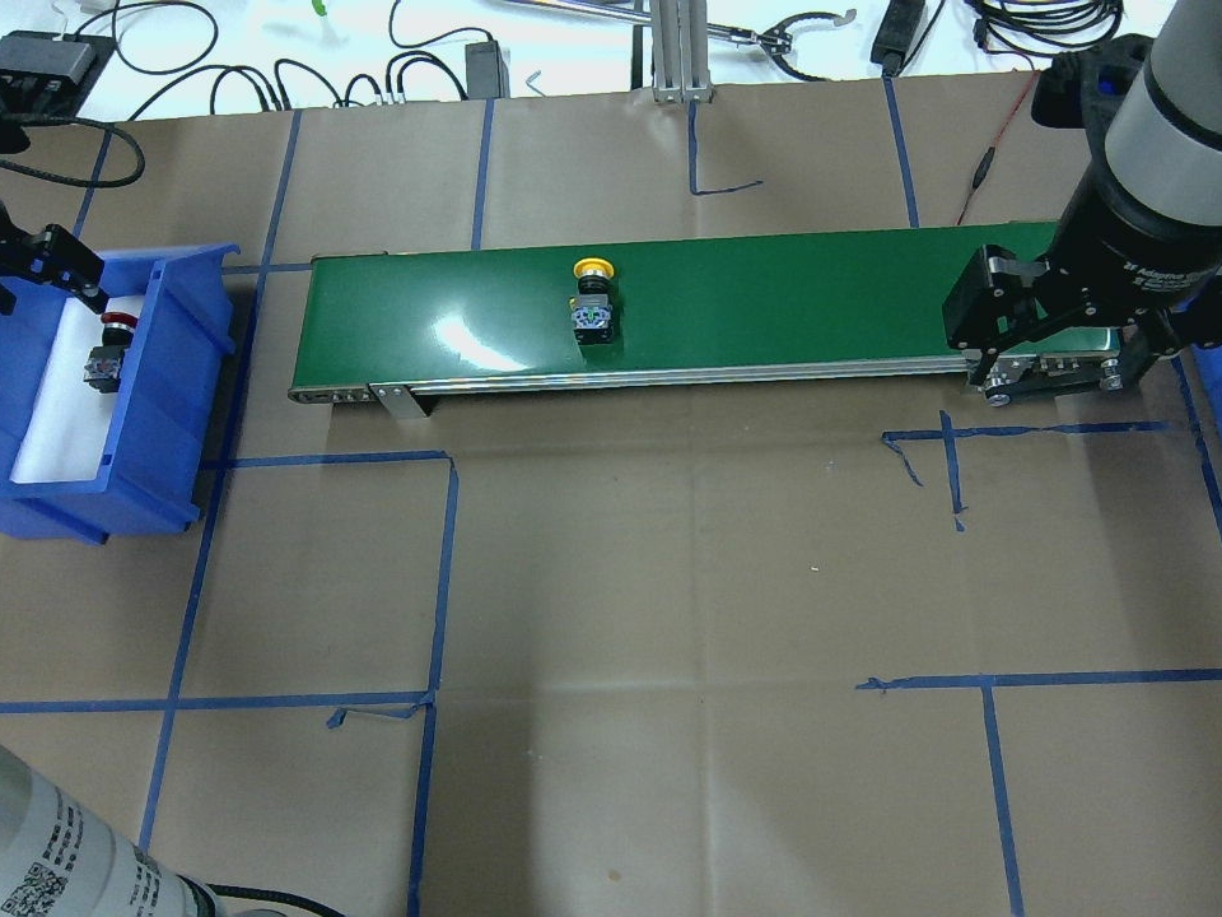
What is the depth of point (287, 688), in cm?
80.5
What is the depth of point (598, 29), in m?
1.238
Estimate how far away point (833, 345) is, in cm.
84.2
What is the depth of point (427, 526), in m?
0.867
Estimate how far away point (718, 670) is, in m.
0.793
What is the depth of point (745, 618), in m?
0.809
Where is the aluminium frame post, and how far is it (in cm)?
(680, 31), 97.8 cm
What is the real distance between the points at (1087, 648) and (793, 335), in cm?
38.6
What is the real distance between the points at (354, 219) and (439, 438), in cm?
31.5
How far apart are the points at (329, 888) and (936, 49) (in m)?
1.197
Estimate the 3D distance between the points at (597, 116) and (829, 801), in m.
0.806
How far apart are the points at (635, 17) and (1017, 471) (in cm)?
80.5
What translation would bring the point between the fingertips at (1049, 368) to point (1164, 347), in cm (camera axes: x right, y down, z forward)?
4.5, -0.7, -4.7
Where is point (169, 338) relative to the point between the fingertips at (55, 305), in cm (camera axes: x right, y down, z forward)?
10.1, 2.9, 1.1
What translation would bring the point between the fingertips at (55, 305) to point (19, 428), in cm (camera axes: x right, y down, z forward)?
-7.3, 11.4, 5.4
